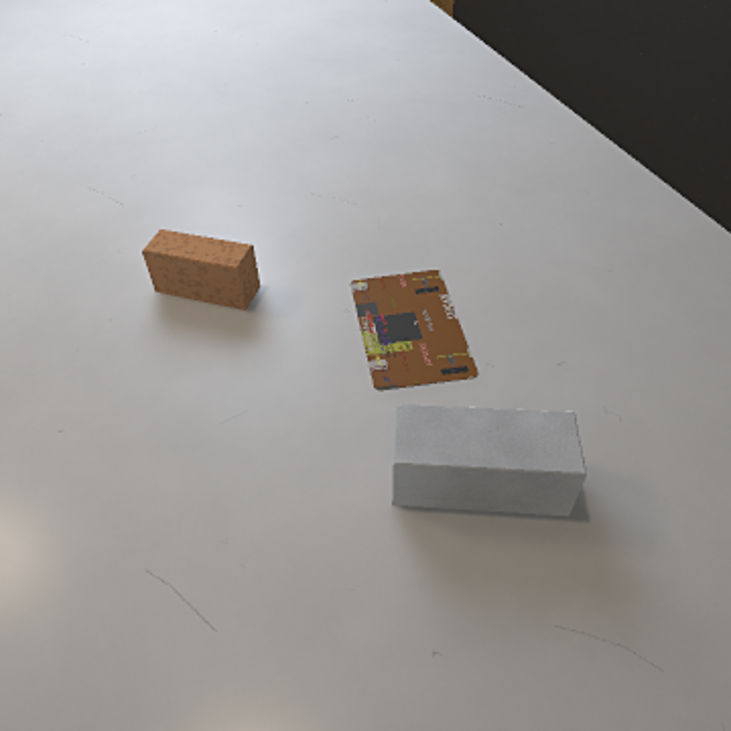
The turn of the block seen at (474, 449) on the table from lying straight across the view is 3°.
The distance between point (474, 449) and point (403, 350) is 0.10m.
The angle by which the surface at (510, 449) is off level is 0°.
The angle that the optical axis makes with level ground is 48°.
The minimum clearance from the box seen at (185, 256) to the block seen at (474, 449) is 0.13m.
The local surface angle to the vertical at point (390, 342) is 90°.
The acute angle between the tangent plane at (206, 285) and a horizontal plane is 90°.
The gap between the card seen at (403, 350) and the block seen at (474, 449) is 0.04m.
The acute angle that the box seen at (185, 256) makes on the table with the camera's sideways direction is 17°.
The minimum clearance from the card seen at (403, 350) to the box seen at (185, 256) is 0.05m.
